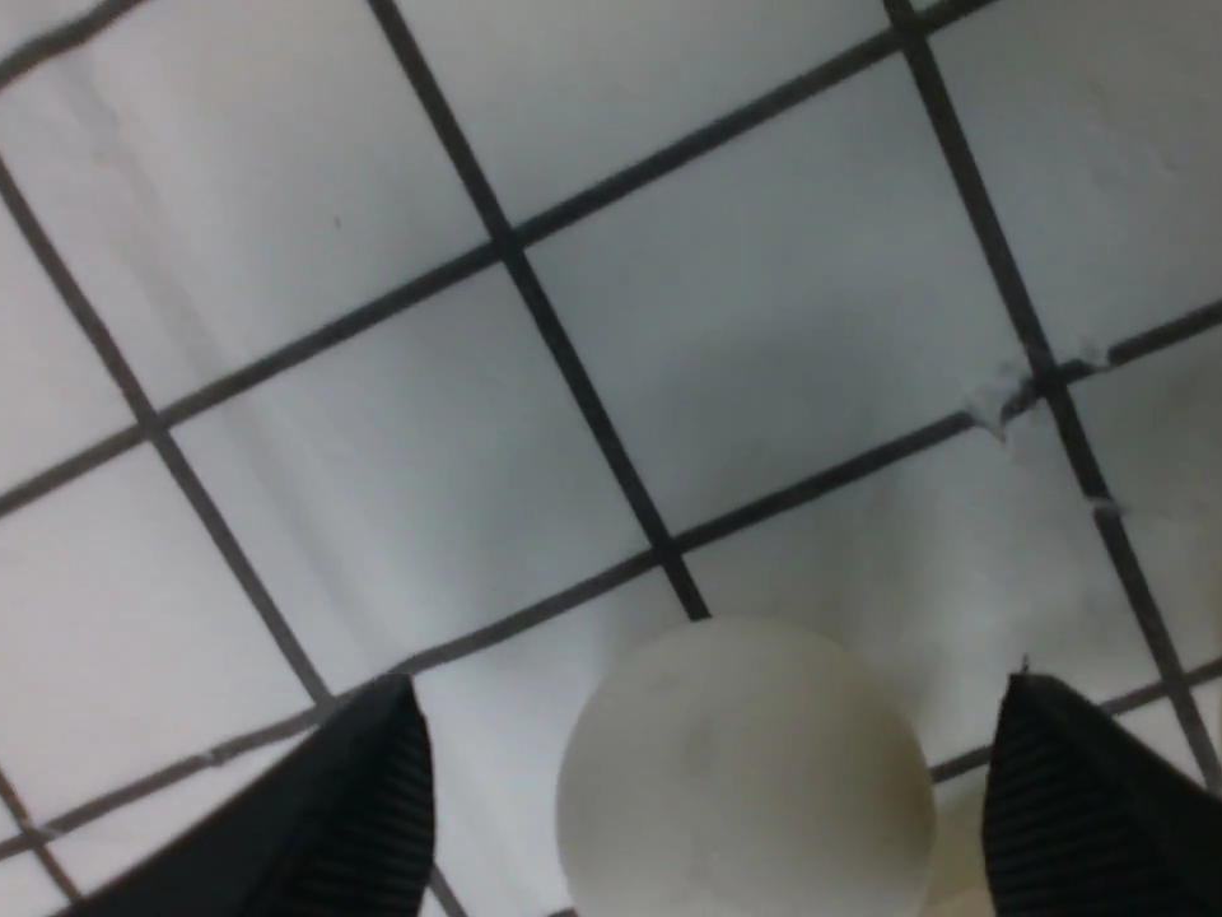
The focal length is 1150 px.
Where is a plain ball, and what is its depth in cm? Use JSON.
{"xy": [745, 794], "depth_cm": 10.5}
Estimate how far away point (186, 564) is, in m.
0.139
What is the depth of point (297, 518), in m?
0.136
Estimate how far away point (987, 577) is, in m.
0.132
